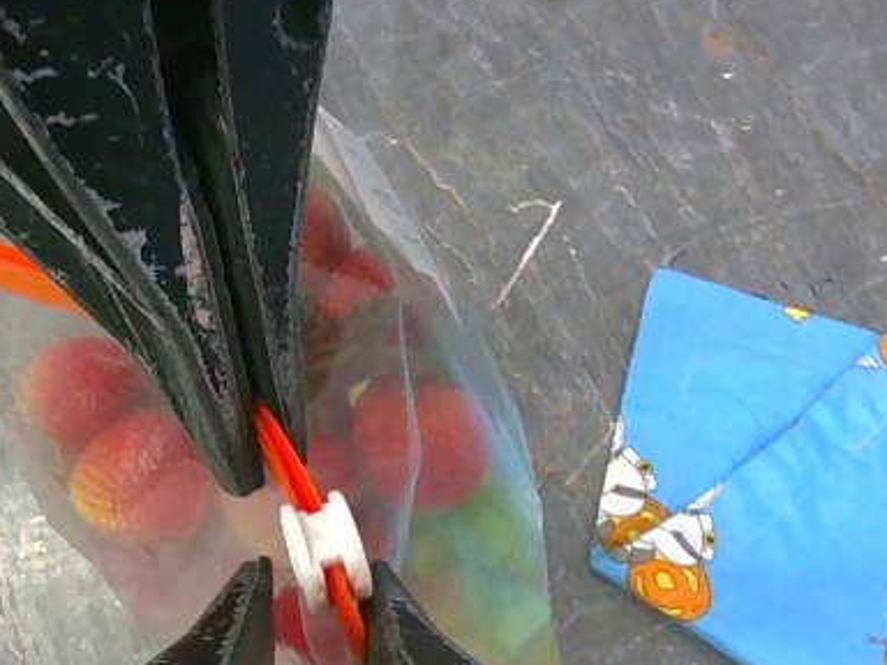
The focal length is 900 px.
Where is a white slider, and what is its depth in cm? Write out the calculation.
Pixel: (322, 536)
Edge pixels: (292, 561), (361, 542)
Size in the image = √((361 - 292)² + (561 - 542)²) = 72 px
Real size ≈ 1.1 cm
Depth = focal length × real size / size in the image = 900 × 1.1 / 72 = 13.8 cm
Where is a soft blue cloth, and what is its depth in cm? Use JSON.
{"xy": [837, 495], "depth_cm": 38.4}
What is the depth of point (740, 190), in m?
0.439
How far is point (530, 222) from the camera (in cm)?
43.1
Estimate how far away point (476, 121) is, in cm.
44.9
